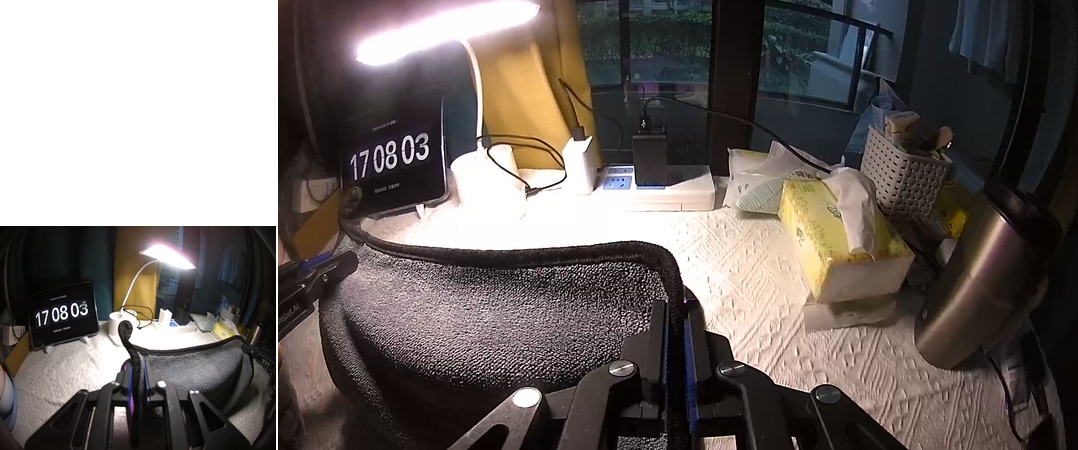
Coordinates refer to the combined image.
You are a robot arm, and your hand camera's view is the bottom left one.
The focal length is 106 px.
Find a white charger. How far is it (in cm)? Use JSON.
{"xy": [165, 316], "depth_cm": 34.2}
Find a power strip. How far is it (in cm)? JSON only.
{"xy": [183, 327], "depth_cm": 38.9}
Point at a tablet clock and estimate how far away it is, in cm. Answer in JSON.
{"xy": [63, 315], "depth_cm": 26.9}
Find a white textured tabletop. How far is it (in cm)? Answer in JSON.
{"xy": [60, 372], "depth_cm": 20.3}
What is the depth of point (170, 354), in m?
0.14
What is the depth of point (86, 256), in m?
0.23
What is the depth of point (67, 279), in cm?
26.6
